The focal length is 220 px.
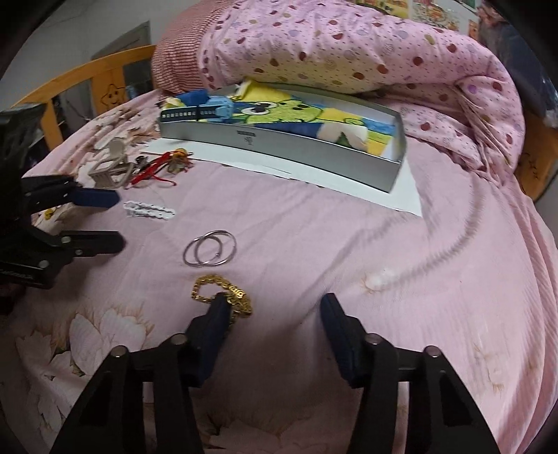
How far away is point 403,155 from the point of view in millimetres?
176

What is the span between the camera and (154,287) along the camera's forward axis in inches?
4.78

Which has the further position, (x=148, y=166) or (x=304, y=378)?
(x=148, y=166)

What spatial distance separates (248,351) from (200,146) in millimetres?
252

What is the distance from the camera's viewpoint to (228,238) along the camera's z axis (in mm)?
149

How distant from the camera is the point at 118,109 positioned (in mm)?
371

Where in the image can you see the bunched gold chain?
(237, 294)

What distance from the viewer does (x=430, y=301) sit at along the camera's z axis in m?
0.109

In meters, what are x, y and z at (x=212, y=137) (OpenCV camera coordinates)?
(-0.080, -0.135, 0.243)

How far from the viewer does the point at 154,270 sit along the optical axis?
13.0 cm

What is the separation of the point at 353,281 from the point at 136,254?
0.155 m

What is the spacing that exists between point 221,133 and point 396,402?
0.281 meters

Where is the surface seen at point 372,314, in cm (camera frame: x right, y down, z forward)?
(5.5, 4.0, 10.9)

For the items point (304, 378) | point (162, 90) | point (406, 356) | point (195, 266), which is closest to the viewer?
point (406, 356)

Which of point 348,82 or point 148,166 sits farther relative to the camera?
point 348,82

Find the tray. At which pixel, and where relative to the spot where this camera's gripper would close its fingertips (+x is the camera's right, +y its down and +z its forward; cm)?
(314, 159), offset (3.8, -12.2, 7.7)

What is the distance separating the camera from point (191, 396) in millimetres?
81

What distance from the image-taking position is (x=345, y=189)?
0.190 metres

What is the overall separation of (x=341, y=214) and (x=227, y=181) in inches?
4.30
